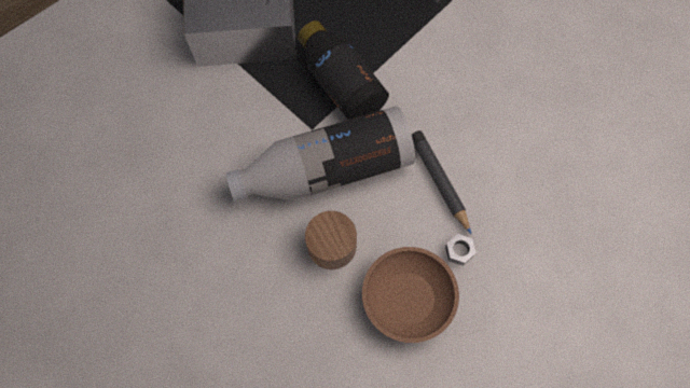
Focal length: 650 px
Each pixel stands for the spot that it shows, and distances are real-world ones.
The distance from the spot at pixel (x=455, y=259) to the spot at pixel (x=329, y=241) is 4.9 in.
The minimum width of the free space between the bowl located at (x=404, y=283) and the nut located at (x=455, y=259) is 0.6 in.
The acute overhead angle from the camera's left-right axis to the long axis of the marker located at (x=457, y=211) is 65 degrees.
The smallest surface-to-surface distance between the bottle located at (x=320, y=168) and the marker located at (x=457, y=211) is 0.4 in.
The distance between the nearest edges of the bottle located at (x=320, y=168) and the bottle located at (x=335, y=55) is 0.2 in.
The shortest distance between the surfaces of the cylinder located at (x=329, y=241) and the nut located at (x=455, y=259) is 3.5 in.
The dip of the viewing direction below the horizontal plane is 70 degrees.
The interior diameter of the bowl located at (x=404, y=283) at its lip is 3.3 in.
